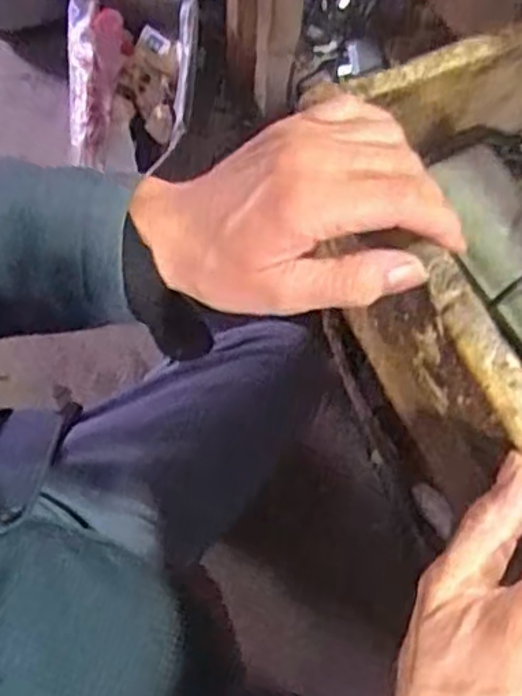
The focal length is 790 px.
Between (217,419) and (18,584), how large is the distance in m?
0.209

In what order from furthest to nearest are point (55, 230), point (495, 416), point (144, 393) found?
point (144, 393) > point (55, 230) > point (495, 416)

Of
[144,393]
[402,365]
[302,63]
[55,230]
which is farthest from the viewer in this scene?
[302,63]

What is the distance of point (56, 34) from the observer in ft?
3.967

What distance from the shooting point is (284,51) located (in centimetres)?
97.3

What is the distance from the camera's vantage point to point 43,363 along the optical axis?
3.674 feet

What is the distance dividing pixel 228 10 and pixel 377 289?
0.896 meters

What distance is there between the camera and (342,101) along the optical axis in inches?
14.85

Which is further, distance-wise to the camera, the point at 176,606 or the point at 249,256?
the point at 176,606

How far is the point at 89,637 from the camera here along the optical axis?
456mm

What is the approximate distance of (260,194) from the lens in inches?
13.82

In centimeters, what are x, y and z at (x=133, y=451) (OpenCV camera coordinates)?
(-9.0, 7.3, 56.1)

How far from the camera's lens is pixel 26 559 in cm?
43.8

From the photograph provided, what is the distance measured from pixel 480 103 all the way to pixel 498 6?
0.112 metres

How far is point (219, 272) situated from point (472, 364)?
0.391 feet

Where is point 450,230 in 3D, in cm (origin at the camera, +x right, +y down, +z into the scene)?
(8.4, -5.2, 35.4)

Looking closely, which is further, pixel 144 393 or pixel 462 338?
pixel 144 393

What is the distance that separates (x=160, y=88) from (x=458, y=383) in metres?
0.882

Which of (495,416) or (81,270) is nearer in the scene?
(495,416)

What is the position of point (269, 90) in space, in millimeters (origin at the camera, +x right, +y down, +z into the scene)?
(13, -359, 1088)

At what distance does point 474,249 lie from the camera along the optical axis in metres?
0.440

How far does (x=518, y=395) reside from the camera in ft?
1.105
